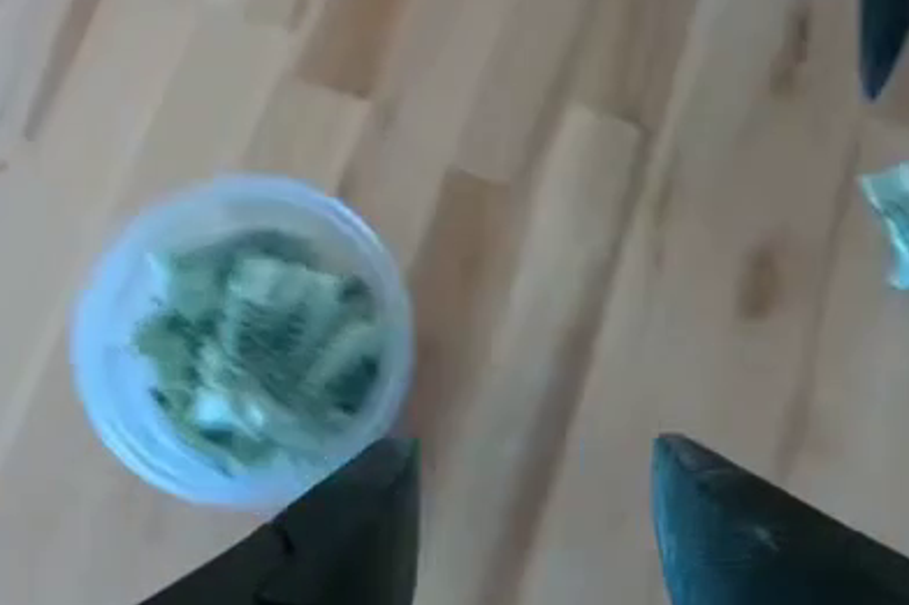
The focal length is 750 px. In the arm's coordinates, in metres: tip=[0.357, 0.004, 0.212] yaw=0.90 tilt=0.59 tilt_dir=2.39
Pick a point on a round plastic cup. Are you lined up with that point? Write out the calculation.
Round plastic cup: at (228, 207)
Spot straight below the gripper: (478, 507)
Gap right in the picture ≈ -0.087 m
Gap up in the picture ≈ 0.095 m
Picture right, in the arm's axes = (cos(yaw), sin(yaw)) = (cos(0.90), sin(0.90)) = (0.622, 0.783)
Picture up, in the arm's axes = (-sin(yaw), cos(yaw)) = (-0.783, 0.622)
Move = gap right × picture right + gap up × picture up = -0.087 × (0.622, 0.783) + 0.095 × (-0.783, 0.622) = (-0.128, -0.009) m
New position = tip + move = (0.357, 0.004) + (-0.128, -0.009) = (0.229, -0.005) m
Length of the move = √((-0.128)² + (-0.009)²) = 0.128 m
Lined up (within 0.02 m)? 0.128 ≥ 0.02, so no
